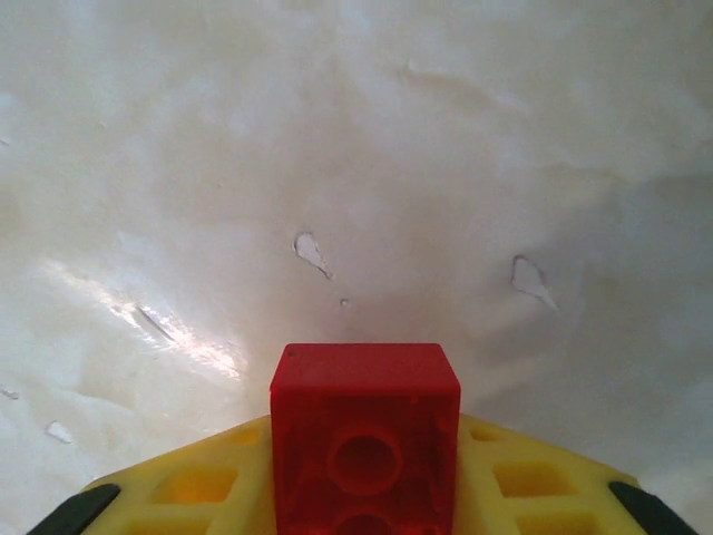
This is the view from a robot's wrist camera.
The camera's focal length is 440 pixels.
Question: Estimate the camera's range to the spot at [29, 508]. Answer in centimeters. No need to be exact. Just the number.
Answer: 12

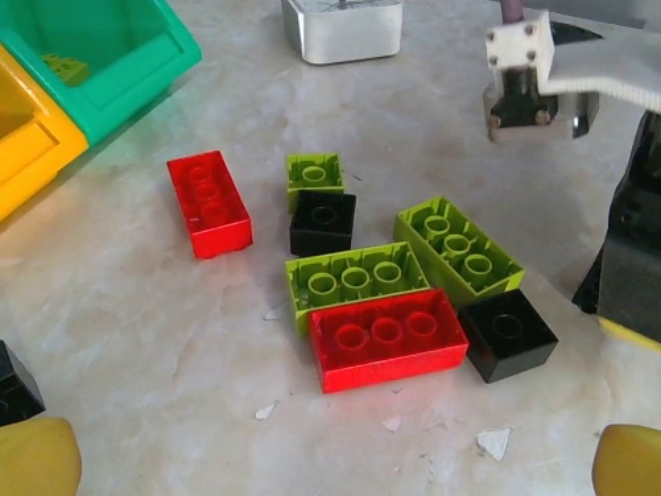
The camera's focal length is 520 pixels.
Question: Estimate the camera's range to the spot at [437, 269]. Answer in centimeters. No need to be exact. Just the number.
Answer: 26

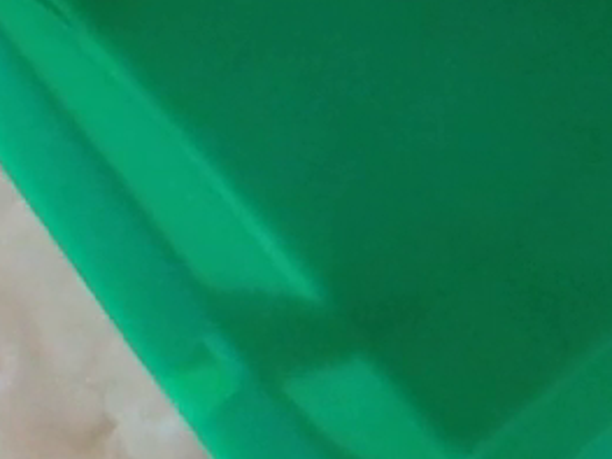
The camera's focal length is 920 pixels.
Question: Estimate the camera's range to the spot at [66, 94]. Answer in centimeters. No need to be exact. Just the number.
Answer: 12

